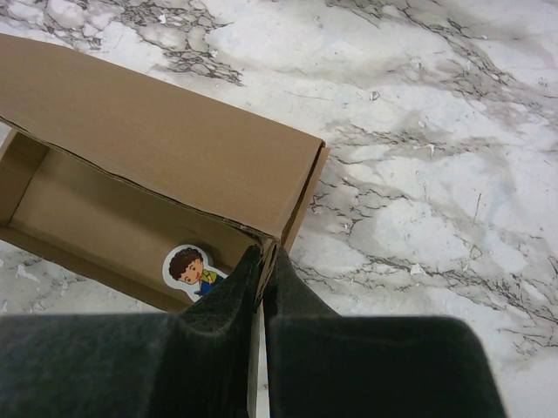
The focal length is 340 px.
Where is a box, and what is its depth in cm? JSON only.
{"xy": [101, 209], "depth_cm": 24.8}
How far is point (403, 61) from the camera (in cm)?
26.8
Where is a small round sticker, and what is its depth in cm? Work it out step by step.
Position in the image: (188, 272)
Edges: (172, 287), (208, 256)
Apparent size = √((208 - 172)² + (287 - 256)²) = 48 px
True size ≈ 3.0 cm
Depth = focal length · true size / apparent size = 340 · 3.0 / 48 = 21.2 cm
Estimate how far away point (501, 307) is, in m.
0.229
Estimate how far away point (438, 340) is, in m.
0.033
